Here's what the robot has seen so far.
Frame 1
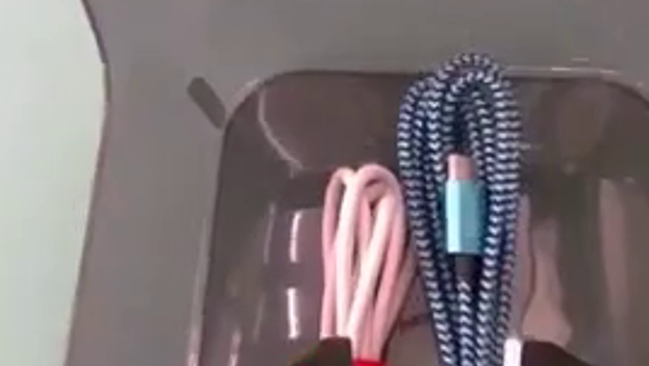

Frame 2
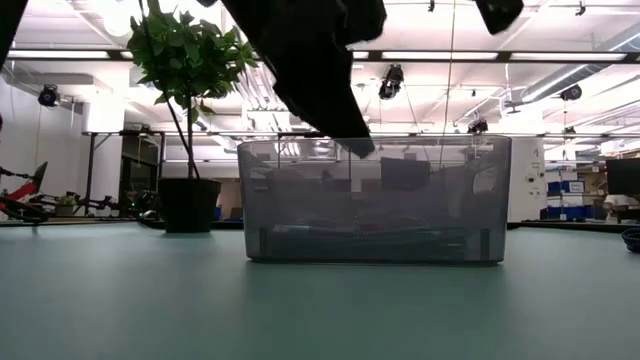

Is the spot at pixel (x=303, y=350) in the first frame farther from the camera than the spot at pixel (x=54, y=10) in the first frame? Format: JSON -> {"result": false}
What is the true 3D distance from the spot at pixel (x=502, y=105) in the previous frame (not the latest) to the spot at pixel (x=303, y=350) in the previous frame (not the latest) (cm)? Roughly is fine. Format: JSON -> {"result_cm": 8}
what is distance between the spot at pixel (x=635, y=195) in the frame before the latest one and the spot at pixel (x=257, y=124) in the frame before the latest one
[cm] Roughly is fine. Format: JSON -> {"result_cm": 10}
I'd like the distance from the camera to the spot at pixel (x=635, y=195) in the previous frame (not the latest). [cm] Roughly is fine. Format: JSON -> {"result_cm": 20}
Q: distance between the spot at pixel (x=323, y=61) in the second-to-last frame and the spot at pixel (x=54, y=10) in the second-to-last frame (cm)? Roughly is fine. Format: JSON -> {"result_cm": 9}
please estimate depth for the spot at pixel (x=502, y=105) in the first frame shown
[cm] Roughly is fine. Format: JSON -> {"result_cm": 17}
